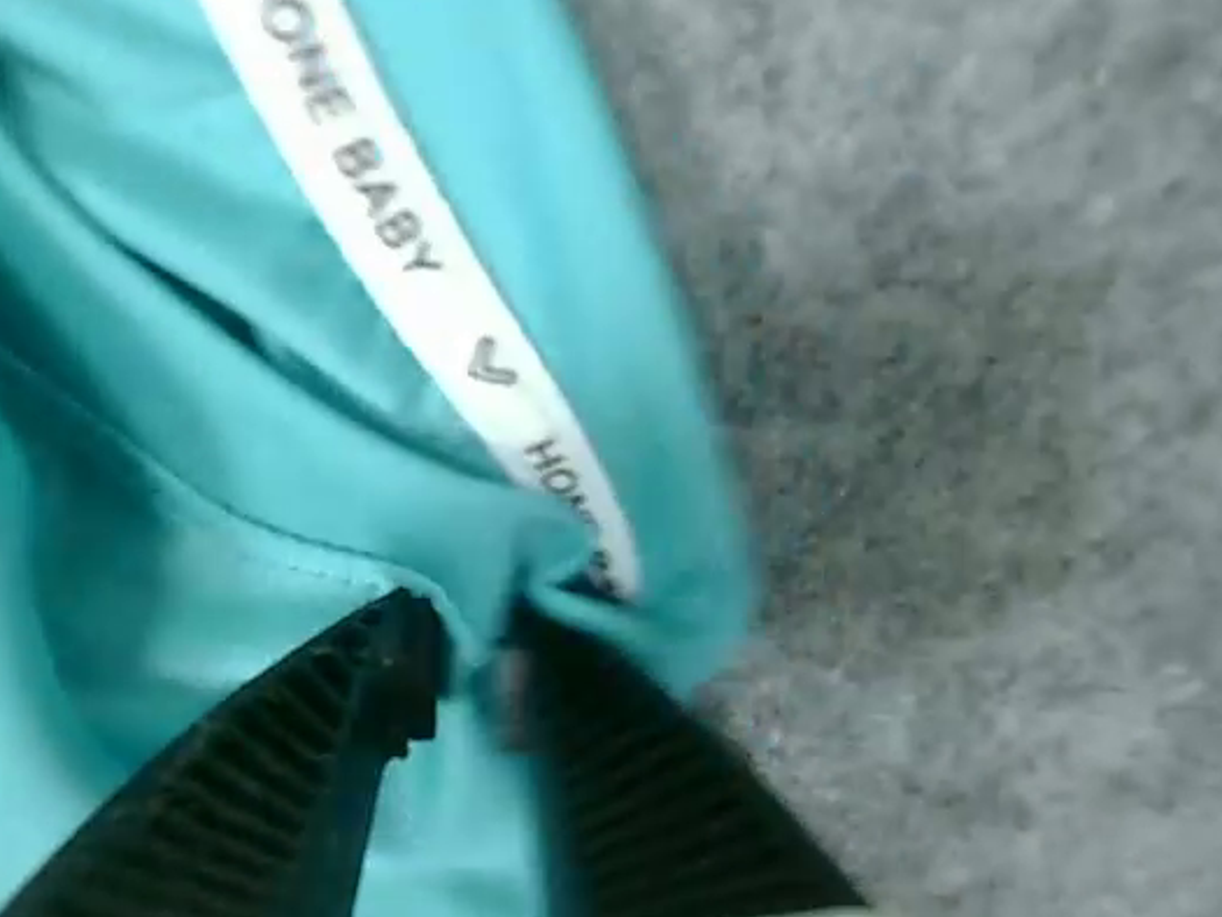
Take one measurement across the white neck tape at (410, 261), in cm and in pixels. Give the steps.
Real size ≈ 1.1 cm
Opposite edges: (366, 288), (463, 234)
Apparent size = √((463 − 366)² + (288 − 234)²) = 111 px
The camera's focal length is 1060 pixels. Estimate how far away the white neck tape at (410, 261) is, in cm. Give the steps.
Depth = focal length × real size ÷ apparent size = 1060 × 1.1 ÷ 111 = 10.5 cm
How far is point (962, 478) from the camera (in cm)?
11.0
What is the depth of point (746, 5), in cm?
8.5
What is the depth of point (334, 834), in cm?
9.6
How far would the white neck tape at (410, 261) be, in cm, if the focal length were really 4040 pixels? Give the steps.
Depth = focal length × real size ÷ apparent size = 4040 × 1.1 ÷ 111 = 40.0 cm
